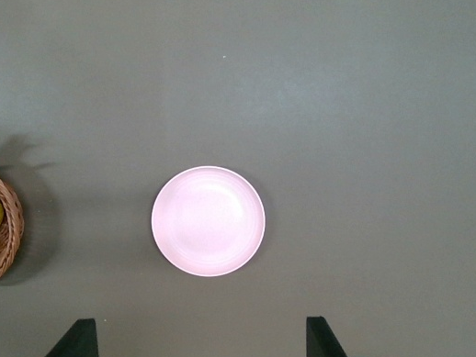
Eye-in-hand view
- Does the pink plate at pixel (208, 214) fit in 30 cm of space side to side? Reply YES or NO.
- YES
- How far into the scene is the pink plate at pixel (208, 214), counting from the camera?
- 63.1 cm or so.
